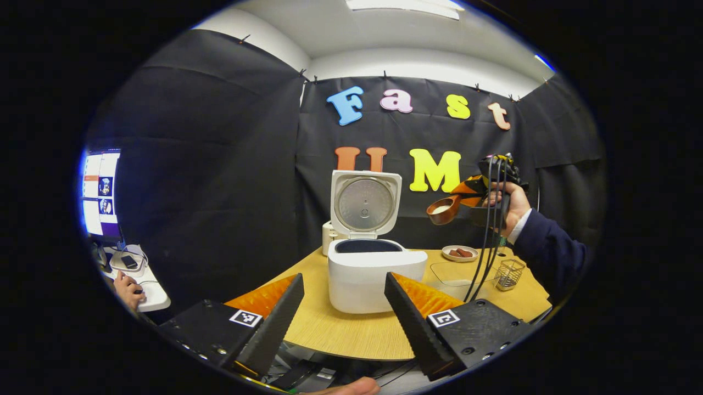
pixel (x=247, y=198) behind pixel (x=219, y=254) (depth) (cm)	15.4
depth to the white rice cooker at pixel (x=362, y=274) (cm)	30.1
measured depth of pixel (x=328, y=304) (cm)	37.6
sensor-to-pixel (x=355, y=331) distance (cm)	27.0
